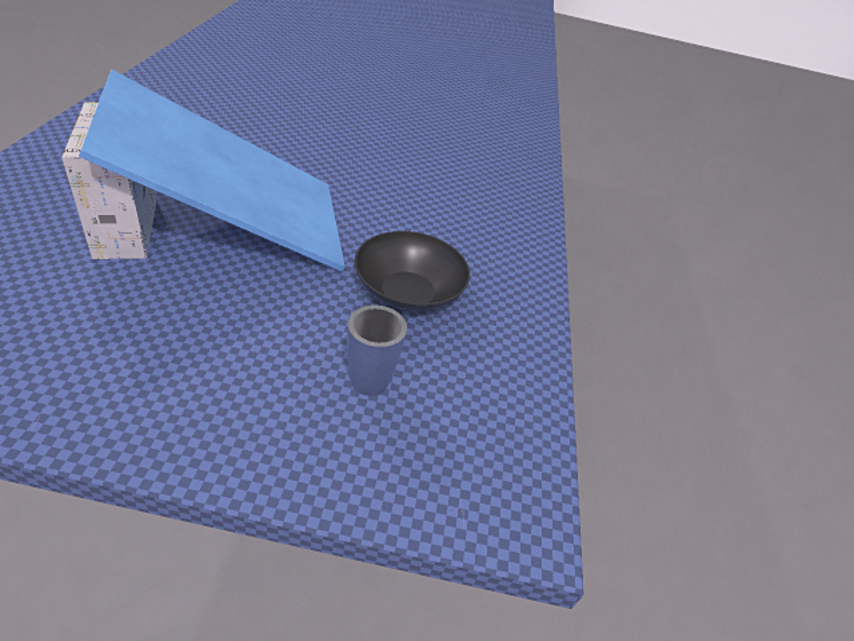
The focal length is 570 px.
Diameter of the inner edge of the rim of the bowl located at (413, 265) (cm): 11
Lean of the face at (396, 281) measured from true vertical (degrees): 89
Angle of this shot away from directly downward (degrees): 47
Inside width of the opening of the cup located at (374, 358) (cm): 4
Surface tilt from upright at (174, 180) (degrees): 60
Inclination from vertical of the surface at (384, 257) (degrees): 48
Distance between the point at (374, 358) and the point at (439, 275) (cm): 19
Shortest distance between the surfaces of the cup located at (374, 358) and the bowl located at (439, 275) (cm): 5
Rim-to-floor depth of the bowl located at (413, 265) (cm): 3
